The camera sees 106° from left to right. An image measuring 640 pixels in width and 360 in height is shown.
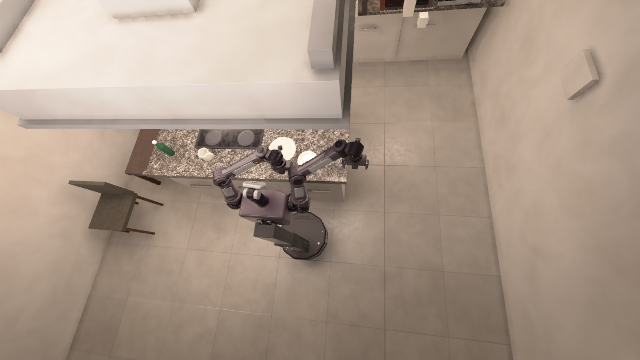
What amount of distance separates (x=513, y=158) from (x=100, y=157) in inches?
185.07

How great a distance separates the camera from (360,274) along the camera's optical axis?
2.662 metres

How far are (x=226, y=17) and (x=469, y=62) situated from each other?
11.699 ft

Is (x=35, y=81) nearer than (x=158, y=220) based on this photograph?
Yes

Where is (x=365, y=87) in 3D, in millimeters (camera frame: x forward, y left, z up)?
(3468, -649, 1320)

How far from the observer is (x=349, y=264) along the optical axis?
271.1 centimetres

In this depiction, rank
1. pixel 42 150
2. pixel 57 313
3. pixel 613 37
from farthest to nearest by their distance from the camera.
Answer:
pixel 57 313 > pixel 42 150 > pixel 613 37

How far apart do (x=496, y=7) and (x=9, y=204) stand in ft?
17.664

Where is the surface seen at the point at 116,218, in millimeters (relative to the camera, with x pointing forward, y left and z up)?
(2739, 2293, -434)

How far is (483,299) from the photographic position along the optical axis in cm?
243.6

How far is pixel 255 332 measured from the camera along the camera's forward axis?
102.75 inches

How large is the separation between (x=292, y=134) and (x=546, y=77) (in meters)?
2.153

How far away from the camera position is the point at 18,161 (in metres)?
2.333

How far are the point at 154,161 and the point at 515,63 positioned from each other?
12.025 ft

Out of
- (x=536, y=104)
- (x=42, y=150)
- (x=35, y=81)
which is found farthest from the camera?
(x=42, y=150)

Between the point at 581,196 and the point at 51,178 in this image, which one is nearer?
the point at 581,196

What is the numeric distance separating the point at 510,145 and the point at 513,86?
0.577 metres

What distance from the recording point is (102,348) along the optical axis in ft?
9.067

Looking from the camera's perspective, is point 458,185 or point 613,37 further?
point 458,185

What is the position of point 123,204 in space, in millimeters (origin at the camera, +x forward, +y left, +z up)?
(2787, 2253, -281)

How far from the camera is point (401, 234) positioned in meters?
2.744

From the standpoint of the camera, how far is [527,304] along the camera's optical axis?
6.851 feet

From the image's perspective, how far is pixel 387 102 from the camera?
3.338m
